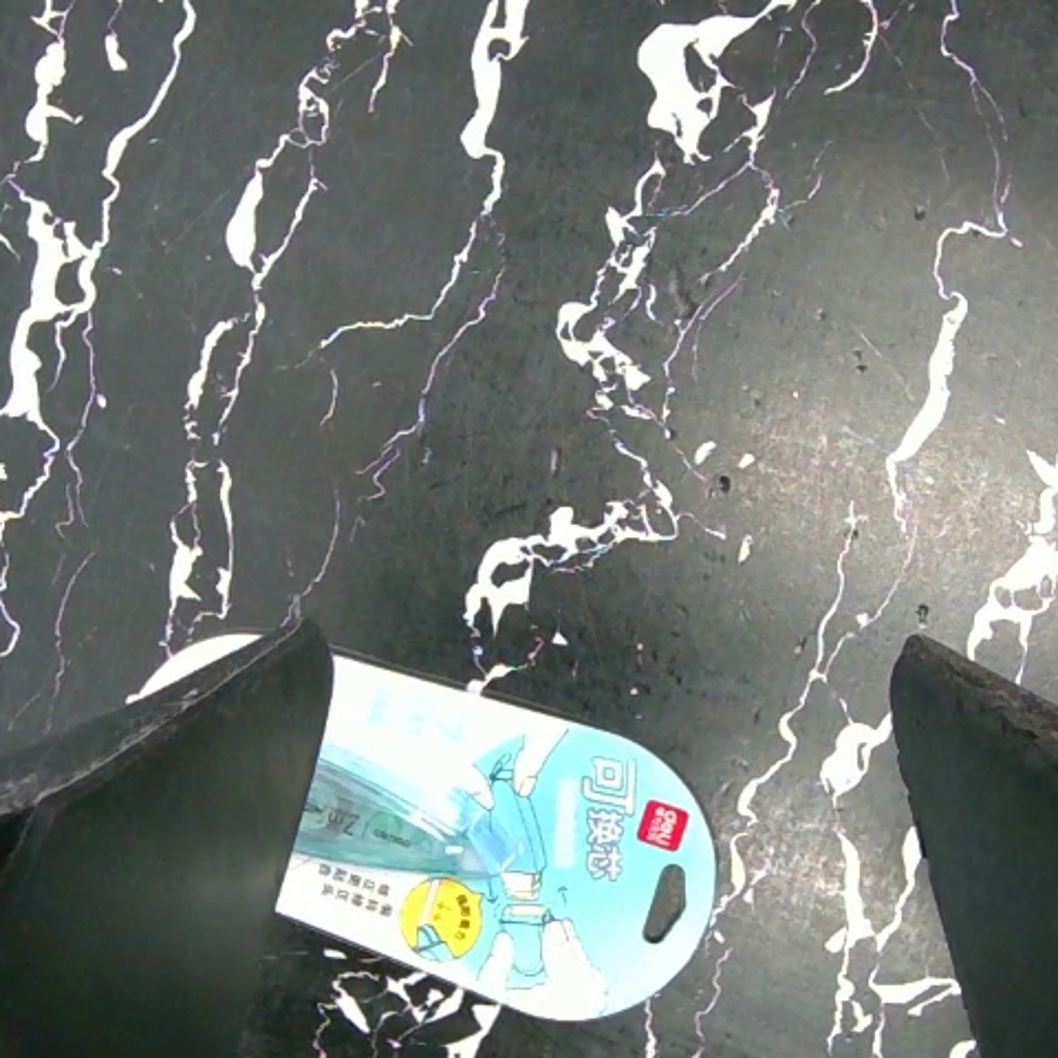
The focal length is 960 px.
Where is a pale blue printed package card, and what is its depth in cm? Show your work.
Pixel: (494, 832)
Edges: (467, 986), (544, 714)
Apparent size = sqrt((544 - 467)^2 + (986 - 714)^2) = 283 px
Physical size: about 7.7 cm
Depth = focal length * physical size / apparent size = 960 * 7.7 / 283 = 26.1 cm
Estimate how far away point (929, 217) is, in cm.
26.0
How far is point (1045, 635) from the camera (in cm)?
25.6
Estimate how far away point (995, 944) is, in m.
0.108
